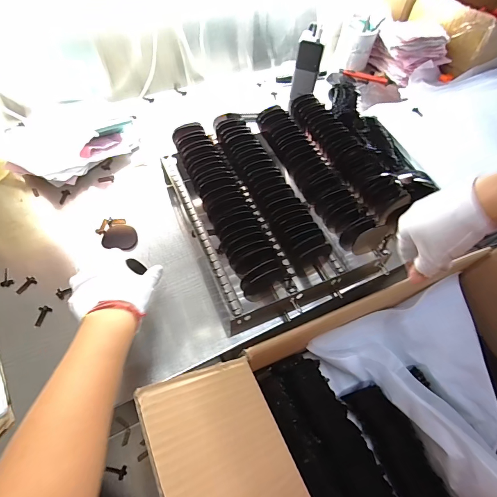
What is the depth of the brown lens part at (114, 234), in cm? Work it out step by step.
Endpoints: (95, 232), (137, 232)
Real size ~ 6.6 cm
Size in pixels = 137 - 95 = 42 px
Focal length ~ 320 px
Distance = focal length * real size / size in pixels = 320 * 6.6 / 42 = 50.3 cm
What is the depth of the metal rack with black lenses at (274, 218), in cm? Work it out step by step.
Endpoints: (212, 272), (435, 185)
Real size ~ 37.4 cm
Size in pixels = sqrt((435 - 212)**2 + (272 - 185)**2) = 239 px
Distance = focal length * real size / size in pixels = 320 * 37.4 / 239 = 50.1 cm
